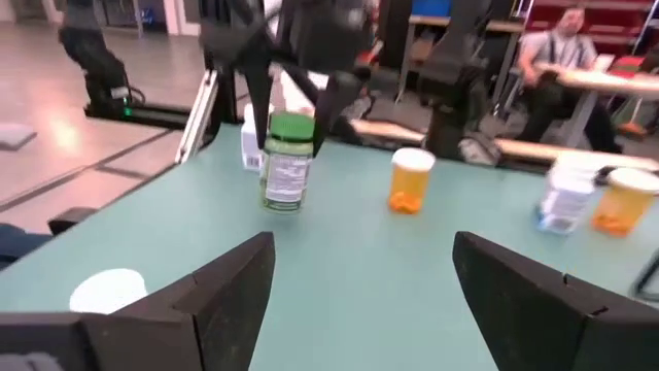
Looking at the picture, what's the actual width of the green cap near <291, 125>, in cm? Digits only. -> 2.3
How far does the green cap near <291, 125> extend at its longest, in cm? Digits only. -> 4.0
distance camera the green cap near <291, 125>
(Unit: cm) Digits only. -> 29.9
